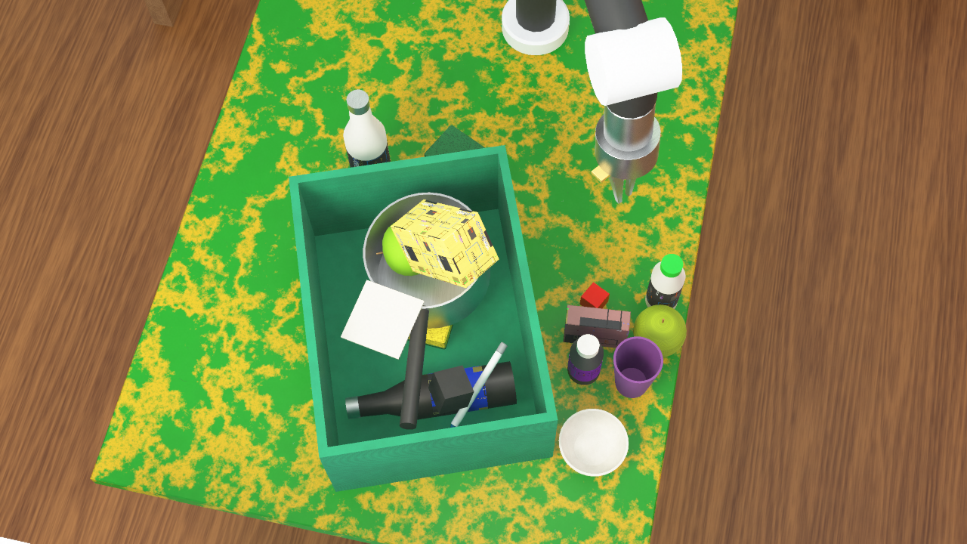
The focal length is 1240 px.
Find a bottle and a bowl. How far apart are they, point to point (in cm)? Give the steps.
Bottle: at (364, 133), depth ≈ 172.3 cm
Bowl: at (593, 442), depth ≈ 171.0 cm
Offset in the image plane ≈ 53.2 cm
Depth offset = 172.3 - 171.0 = 1.3 cm
Distance = √(offset in the image plane² + depth offset²) = √(53.2² + 1.3²) = 53.2 cm
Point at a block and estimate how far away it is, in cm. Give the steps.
Position in the image: (450, 389)
Edge pixels: (445, 369), (456, 409)
Apparent size = √((456 - 445)² + (409 - 369)²) = 41 px
Actual size ≈ 5.4 cm
Distance = focal length × actual size / apparent size = 1240 × 5.4 / 41 = 163.3 cm
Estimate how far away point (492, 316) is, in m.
1.789
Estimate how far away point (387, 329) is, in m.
1.651
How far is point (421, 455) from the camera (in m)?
1.596
